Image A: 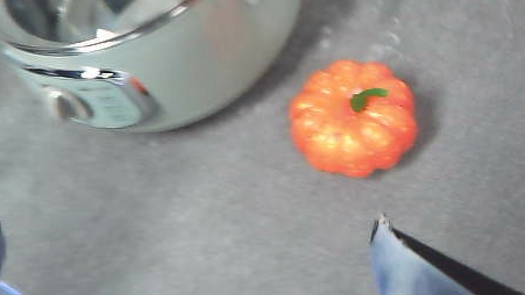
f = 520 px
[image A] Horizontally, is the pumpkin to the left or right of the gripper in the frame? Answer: Right.
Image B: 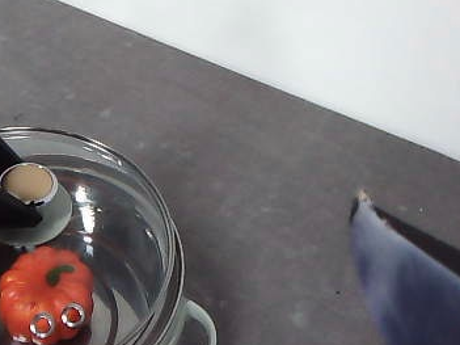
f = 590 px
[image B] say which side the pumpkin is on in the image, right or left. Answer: Left.
